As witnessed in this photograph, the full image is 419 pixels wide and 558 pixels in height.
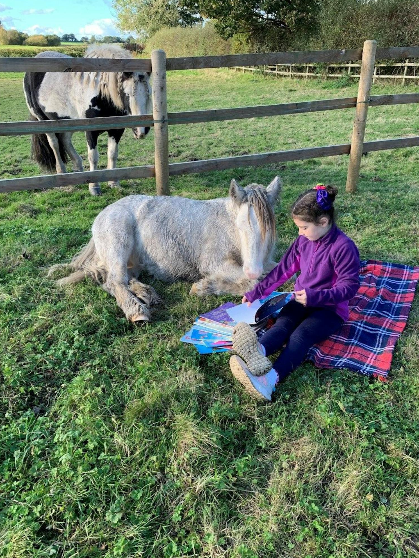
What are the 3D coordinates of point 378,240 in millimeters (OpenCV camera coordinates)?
(1982, -450, 4613)

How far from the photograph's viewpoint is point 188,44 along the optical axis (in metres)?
32.0

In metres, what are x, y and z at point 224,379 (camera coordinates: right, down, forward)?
(0.10, 0.69, 2.69)

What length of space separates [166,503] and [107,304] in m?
1.92

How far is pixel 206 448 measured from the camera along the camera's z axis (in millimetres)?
2118

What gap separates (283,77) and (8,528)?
22.8 metres

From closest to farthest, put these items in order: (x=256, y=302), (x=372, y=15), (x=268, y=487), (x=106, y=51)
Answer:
(x=268, y=487) → (x=256, y=302) → (x=106, y=51) → (x=372, y=15)

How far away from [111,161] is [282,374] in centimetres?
531

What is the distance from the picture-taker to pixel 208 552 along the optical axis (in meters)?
1.68

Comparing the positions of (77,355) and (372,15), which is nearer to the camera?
(77,355)

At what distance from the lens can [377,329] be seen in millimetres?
3125

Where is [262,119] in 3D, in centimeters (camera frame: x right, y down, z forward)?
(165, -498, 1230)

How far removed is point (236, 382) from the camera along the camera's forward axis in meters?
2.63

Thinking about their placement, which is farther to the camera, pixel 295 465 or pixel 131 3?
pixel 131 3

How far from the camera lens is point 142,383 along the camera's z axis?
8.46 ft

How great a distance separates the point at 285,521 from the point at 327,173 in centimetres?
629

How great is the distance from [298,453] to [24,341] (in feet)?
6.97

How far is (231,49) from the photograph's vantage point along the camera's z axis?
97.3ft

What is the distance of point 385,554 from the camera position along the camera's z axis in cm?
170

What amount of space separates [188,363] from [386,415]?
1.29 meters

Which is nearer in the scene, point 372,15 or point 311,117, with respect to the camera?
point 311,117

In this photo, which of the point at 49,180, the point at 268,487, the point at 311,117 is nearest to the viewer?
the point at 268,487

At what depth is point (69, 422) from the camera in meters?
2.31
